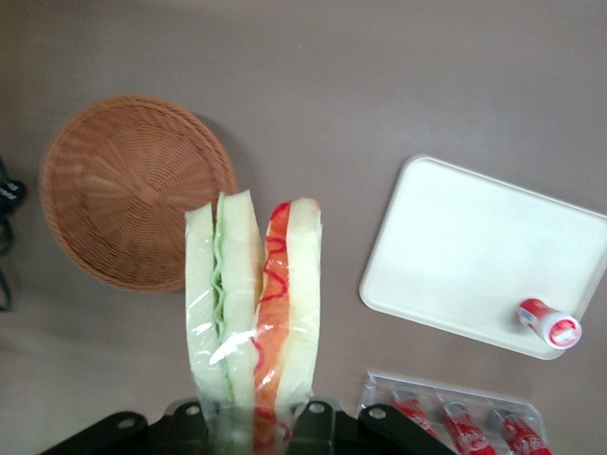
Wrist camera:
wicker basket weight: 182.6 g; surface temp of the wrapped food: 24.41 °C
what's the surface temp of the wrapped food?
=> The wrapped food's surface temp is 24.41 °C.
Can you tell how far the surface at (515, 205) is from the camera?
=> 600 mm.
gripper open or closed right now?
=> Closed on the wrapped food
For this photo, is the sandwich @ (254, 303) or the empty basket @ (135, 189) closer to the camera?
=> The sandwich.
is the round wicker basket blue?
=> No, it's orange-brown.
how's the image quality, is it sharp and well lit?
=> It's a bit soft and hazy with fairly dim, even light, but the objects are easy to make out.
